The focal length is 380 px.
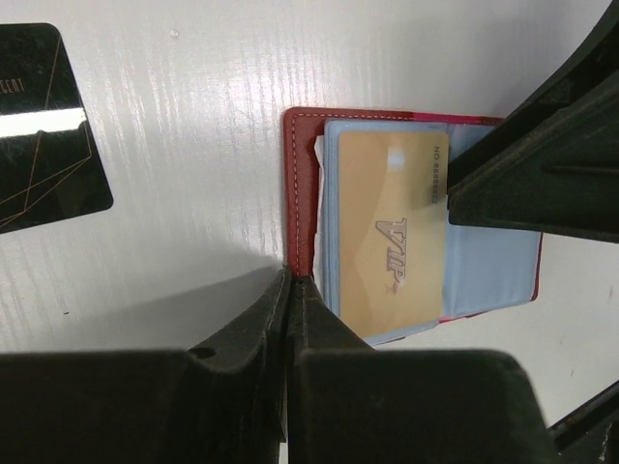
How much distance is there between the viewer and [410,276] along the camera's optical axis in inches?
6.53

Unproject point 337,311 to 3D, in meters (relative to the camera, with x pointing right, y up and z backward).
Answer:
(0.010, -0.030, -0.154)

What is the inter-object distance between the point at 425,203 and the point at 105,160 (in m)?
0.121

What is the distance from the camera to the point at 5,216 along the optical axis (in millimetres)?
107

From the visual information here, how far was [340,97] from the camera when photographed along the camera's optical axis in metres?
0.149

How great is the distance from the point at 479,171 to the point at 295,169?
0.226 ft

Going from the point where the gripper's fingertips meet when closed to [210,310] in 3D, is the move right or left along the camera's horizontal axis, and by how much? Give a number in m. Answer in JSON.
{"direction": "left", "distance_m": 0.031}

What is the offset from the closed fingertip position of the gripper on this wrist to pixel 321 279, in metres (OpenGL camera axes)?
(0.010, 0.001, -0.003)

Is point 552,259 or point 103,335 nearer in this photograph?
point 103,335

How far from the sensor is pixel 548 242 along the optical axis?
23.1 centimetres

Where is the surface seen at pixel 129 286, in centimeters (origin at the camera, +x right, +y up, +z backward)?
(-6.1, -1.7, -12.5)

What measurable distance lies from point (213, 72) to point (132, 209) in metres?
0.052

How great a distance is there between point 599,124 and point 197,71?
0.429 ft

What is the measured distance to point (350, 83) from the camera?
0.150 m

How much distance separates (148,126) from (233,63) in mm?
36

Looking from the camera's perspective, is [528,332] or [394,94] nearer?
[394,94]

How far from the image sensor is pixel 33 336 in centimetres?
11.5

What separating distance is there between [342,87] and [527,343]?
0.659 ft

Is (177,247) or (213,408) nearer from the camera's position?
(213,408)

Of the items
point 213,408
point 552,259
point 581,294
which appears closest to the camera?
point 213,408

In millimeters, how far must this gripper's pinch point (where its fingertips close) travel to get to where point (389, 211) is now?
48

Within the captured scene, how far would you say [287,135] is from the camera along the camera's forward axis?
140mm

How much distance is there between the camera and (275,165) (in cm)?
14.2

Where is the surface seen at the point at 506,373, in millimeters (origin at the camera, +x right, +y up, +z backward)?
(17, -12, -33)

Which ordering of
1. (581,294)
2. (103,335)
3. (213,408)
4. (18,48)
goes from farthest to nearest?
(581,294)
(103,335)
(18,48)
(213,408)

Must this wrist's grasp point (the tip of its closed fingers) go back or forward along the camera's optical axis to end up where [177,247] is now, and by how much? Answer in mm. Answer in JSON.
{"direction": "back", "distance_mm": 19}

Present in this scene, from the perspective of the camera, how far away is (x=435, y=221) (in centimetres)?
16.6
